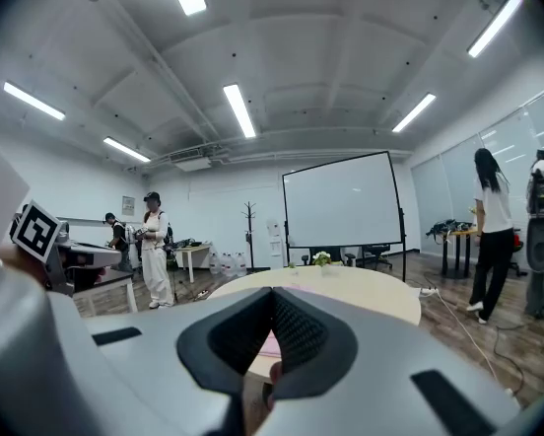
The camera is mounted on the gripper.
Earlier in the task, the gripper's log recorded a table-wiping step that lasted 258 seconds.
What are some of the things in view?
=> There is a whiteboard, a round table, a coat stand, some desks, ceiling lights and a few people.
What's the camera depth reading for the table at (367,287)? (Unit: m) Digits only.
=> 0.61
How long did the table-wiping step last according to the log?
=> The table-wiping step lasted 258 seconds.
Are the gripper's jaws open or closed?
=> Mostly closed, tips together
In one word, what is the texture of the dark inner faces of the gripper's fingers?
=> Textured
